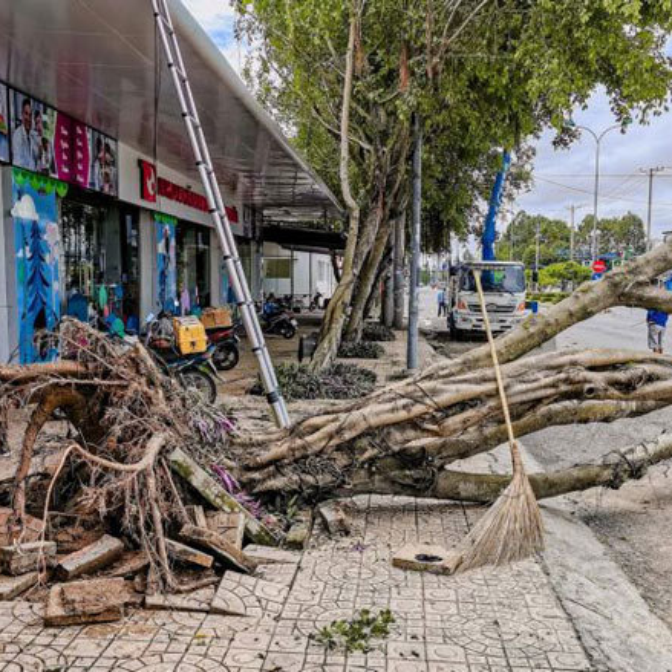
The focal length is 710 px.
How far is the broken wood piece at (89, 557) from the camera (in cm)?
357.9
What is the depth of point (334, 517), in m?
4.438
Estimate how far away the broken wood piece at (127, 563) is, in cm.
360.3
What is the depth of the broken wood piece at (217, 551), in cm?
369.3
